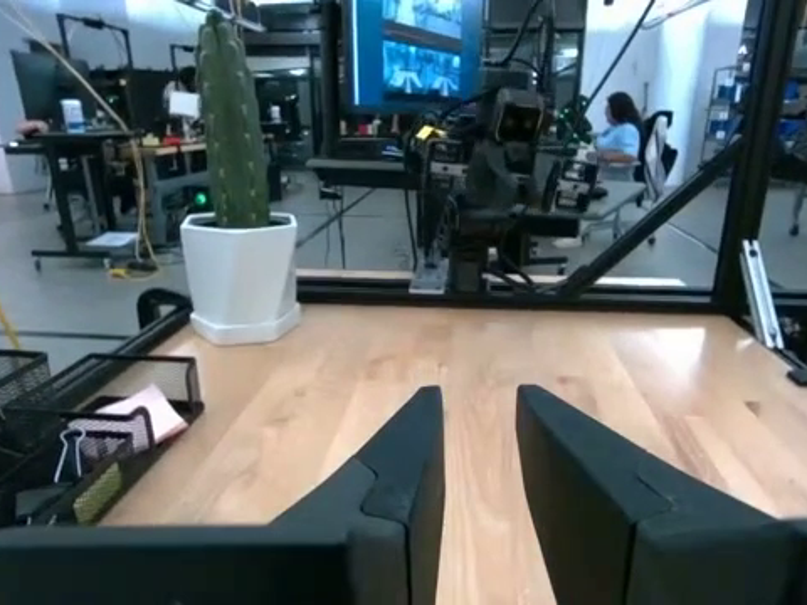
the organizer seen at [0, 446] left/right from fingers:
Left by 0.299 m.
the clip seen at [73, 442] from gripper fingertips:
0.399 m.
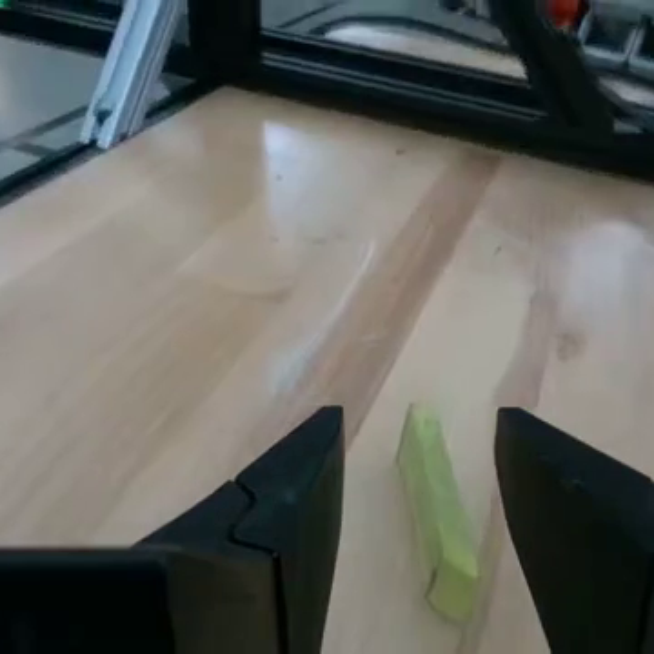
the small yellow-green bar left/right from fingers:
Right by 0.006 m.
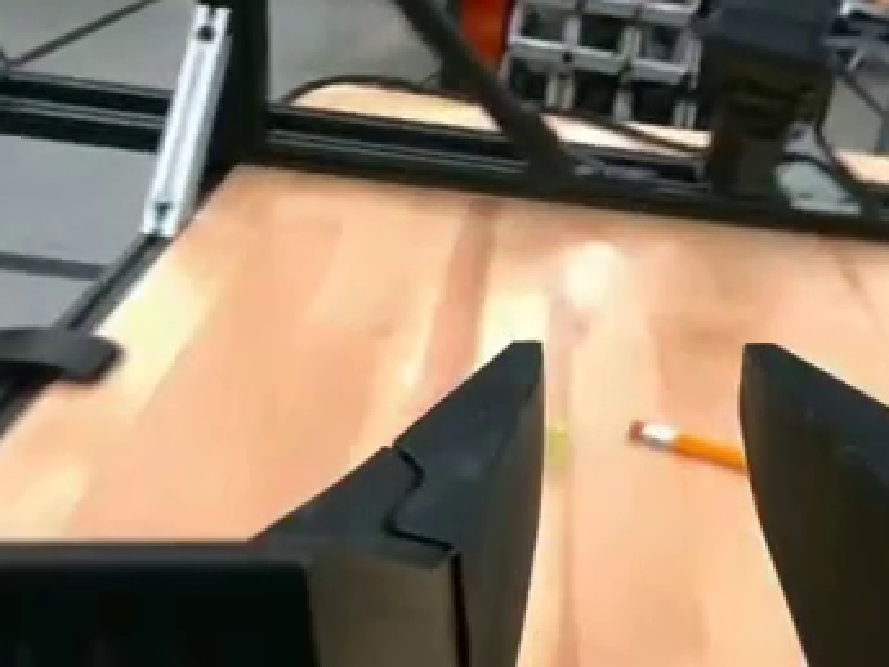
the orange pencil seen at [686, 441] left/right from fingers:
Right by 0.046 m.
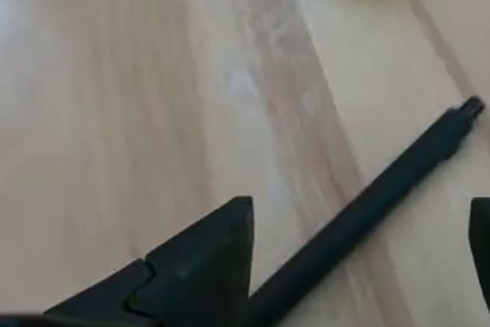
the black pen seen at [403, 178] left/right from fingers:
Right by 0.015 m.
